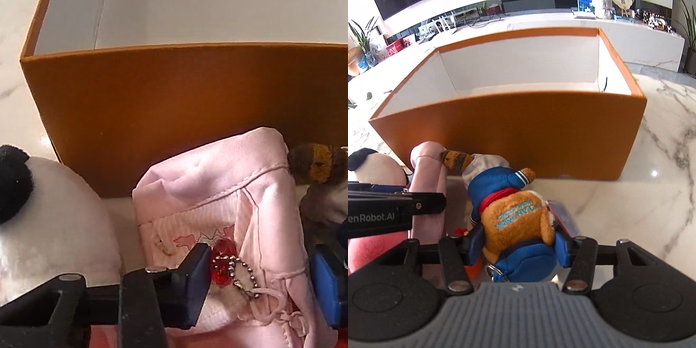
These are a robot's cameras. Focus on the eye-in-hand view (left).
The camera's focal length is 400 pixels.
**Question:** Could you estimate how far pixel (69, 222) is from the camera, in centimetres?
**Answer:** 14.9

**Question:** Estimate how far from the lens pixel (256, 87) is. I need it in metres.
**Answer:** 0.159

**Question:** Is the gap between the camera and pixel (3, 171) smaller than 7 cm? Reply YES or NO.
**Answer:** NO

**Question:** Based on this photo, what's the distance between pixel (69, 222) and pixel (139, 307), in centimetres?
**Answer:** 7.2

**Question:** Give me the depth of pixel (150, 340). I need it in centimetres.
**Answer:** 7.3

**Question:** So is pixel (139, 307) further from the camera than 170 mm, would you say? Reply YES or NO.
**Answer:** NO

